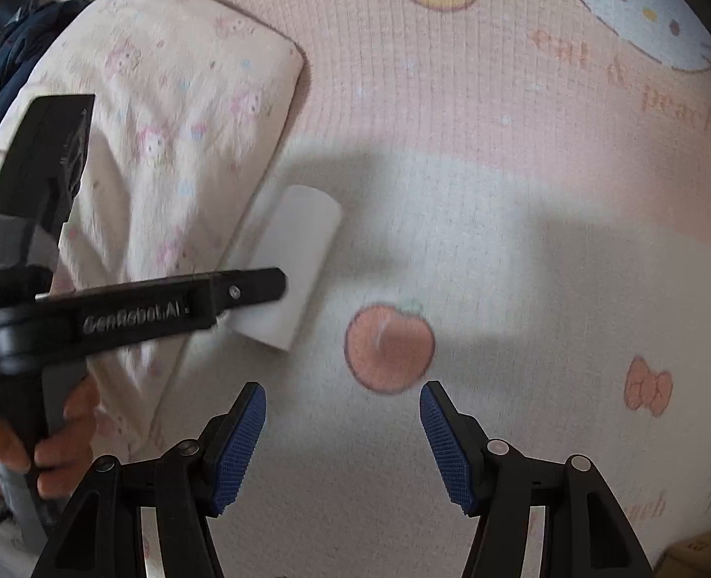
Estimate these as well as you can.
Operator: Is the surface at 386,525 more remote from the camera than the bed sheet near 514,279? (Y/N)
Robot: N
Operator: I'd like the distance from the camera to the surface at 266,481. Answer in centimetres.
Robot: About 16.2 cm
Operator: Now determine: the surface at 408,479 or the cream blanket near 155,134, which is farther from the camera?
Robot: The cream blanket near 155,134
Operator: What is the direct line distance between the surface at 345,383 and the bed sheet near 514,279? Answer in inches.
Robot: About 4.9 in
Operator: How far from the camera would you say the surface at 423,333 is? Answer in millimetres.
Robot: About 178 mm
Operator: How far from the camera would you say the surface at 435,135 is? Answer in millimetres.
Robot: About 220 mm
